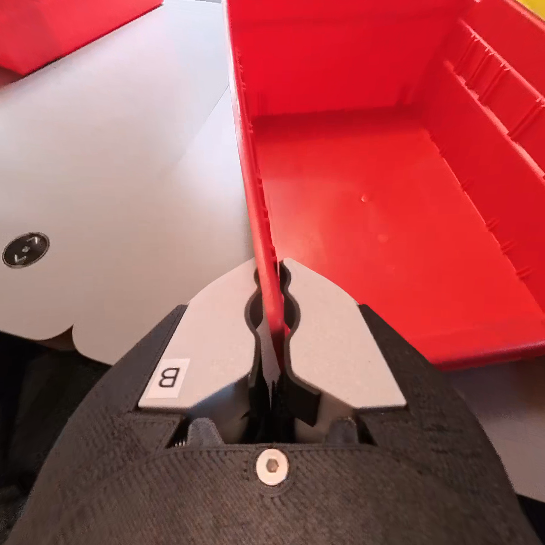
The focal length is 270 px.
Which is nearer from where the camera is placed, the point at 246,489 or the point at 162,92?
the point at 246,489

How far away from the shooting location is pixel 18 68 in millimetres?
341

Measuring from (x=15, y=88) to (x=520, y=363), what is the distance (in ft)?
1.889

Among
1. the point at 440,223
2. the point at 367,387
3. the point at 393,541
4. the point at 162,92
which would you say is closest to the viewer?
the point at 393,541

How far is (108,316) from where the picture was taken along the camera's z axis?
19.3cm

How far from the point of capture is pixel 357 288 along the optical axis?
0.666 feet

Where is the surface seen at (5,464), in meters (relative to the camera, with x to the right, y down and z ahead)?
(-0.691, 0.499, 0.688)

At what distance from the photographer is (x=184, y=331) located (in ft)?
0.275

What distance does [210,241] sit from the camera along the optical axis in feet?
0.743

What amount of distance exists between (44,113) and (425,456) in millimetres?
446

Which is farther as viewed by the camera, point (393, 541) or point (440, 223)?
point (440, 223)

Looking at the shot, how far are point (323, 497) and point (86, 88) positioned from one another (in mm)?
458

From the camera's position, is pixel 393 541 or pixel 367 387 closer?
pixel 393 541

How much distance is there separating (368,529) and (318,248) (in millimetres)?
190

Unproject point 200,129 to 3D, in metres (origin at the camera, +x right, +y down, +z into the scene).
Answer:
(-0.079, -0.156, 0.301)

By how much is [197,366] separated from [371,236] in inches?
7.55

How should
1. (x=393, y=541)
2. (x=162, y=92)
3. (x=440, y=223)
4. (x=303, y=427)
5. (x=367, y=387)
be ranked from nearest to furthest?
(x=393, y=541) → (x=367, y=387) → (x=303, y=427) → (x=440, y=223) → (x=162, y=92)

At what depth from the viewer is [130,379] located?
2.72 inches

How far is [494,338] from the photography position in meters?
0.120

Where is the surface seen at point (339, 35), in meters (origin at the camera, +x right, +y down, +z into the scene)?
(0.059, -0.209, 0.246)

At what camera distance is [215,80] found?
0.349m

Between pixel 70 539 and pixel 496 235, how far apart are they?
29.0 centimetres

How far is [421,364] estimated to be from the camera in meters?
0.072
